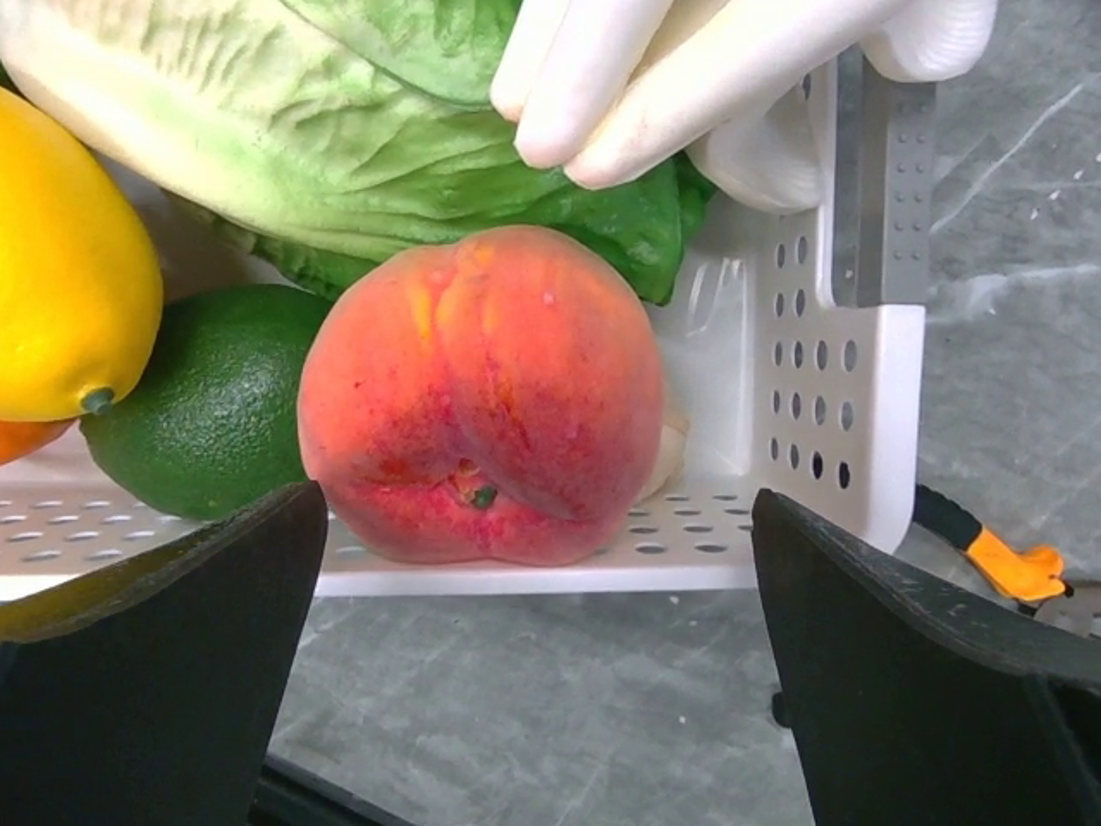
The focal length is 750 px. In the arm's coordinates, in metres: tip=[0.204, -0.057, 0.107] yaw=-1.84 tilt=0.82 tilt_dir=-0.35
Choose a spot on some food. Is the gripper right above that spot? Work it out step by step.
Food: at (480, 382)
Where the gripper would land: (537, 504)
Gap right in the picture ≈ -0.011 m
Gap up in the picture ≈ 0.025 m
Picture right, in the arm's axes = (cos(yaw), sin(yaw)) = (cos(-1.84), sin(-1.84)) = (-0.266, -0.964)
Picture up, in the arm's axes = (-sin(yaw), cos(yaw)) = (0.964, -0.266)
Move = gap right * picture right + gap up * picture up = -0.011 * (-0.266, -0.964) + 0.025 * (0.964, -0.266) = (0.027, 0.004) m
Goal = tip + move = (0.204, -0.057) + (0.027, 0.004) = (0.231, -0.053) m
Distance to move = sqrt(0.027^2 + 0.004^2) = 0.027 m
Lined up (within 0.02 m)? 0.027 >= 0.02, so no
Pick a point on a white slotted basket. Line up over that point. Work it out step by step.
White slotted basket: at (790, 343)
Where the gripper would land: (537, 504)
Gap right in the picture ≈ 0.076 m
Gap up in the picture ≈ 0.034 m
Picture right, in the arm's axes = (cos(yaw), sin(yaw)) = (cos(-1.84), sin(-1.84)) = (-0.266, -0.964)
Picture up, in the arm's axes = (-sin(yaw), cos(yaw)) = (0.964, -0.266)
Move = gap right * picture right + gap up * picture up = 0.076 * (-0.266, -0.964) + 0.034 * (0.964, -0.266) = (0.013, -0.082) m
Goal = tip + move = (0.204, -0.057) + (0.013, -0.082) = (0.217, -0.139) m
Distance to move = sqrt(0.013^2 + (-0.082)^2) = 0.083 m
Lined up before moving (within 0.02 m)? 0.083 >= 0.02, so no
